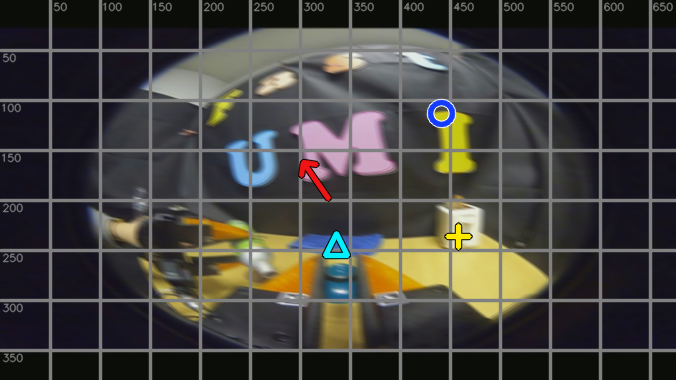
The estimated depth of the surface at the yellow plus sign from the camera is 33.4 centimeters.
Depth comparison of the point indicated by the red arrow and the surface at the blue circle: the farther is the point indicated by the red arrow.
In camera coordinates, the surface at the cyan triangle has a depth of 57.8 centimeters.
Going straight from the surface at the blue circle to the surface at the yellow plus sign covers 43.2 centimeters.
